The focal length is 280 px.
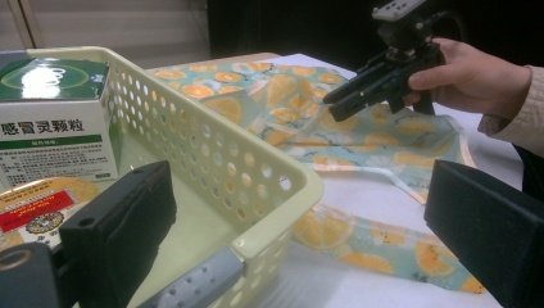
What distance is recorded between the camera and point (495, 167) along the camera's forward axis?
0.358m

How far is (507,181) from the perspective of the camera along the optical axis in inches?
13.12

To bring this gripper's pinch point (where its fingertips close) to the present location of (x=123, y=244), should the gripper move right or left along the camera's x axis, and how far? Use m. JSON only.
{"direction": "left", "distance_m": 0.046}

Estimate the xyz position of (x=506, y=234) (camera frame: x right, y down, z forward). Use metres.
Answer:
(0.053, 0.018, 0.062)

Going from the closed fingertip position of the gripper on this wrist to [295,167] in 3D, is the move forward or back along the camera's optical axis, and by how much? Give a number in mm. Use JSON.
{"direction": "forward", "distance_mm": 41}

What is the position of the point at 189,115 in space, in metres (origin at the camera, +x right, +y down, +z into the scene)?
(-0.063, -0.029, 0.212)

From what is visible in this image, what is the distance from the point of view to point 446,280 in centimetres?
20.2

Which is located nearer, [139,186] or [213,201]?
[139,186]

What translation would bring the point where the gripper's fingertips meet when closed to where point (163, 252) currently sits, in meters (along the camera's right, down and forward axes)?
(-0.084, 0.060, 0.077)

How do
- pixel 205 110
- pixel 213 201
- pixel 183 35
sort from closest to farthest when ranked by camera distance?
pixel 205 110, pixel 213 201, pixel 183 35

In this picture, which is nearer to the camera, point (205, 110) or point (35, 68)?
point (205, 110)

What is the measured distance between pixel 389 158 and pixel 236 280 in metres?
0.280

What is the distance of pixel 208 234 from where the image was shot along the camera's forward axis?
8.17 inches

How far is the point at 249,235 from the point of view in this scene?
0.110 m

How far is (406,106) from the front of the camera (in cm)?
35.0

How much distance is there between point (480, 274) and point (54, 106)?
24.8cm

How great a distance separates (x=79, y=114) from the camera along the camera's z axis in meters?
0.203

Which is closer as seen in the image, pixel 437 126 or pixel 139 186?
pixel 139 186

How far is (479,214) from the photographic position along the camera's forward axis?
0.070 metres

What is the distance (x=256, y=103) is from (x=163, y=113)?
5.23 inches

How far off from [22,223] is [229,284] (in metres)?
0.153

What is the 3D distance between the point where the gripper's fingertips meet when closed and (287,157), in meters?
0.049

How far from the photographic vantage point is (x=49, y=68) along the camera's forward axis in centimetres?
23.1

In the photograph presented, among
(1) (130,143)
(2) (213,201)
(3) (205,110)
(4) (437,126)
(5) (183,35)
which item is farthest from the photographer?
(5) (183,35)

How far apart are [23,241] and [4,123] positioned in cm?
8.6

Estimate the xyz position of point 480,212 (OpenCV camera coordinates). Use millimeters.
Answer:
(52, 15, 69)

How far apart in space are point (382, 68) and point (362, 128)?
7.8 centimetres
